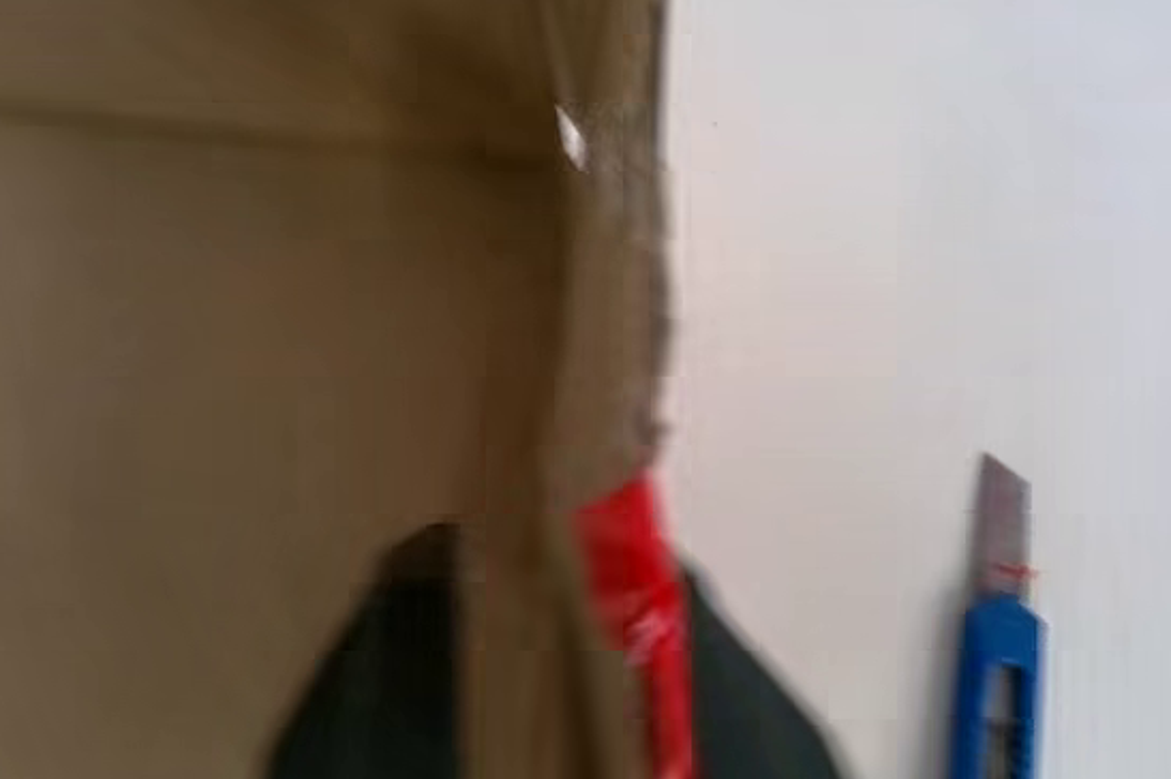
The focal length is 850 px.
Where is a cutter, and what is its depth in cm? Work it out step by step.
Position in the image: (979, 758)
Edge pixels: (950, 723), (1040, 728)
Size in the image = √((1040 − 950)² + (728 − 723)²) = 90 px
Actual size ≈ 1.7 cm
Depth = focal length × actual size ÷ size in the image = 850 × 1.7 ÷ 90 = 16.1 cm
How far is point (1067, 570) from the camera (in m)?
0.172
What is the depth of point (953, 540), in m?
0.175
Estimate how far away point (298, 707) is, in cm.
7.0
